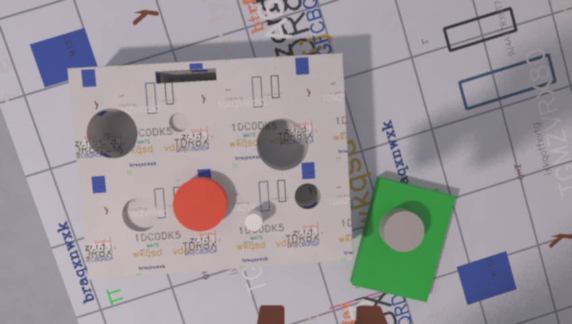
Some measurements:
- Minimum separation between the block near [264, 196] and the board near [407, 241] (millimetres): 13
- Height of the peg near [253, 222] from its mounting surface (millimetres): 14
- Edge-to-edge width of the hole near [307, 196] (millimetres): 18
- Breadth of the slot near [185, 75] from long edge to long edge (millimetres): 8
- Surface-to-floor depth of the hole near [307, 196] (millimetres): 28
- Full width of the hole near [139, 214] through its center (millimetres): 23
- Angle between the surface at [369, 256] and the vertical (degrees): 90
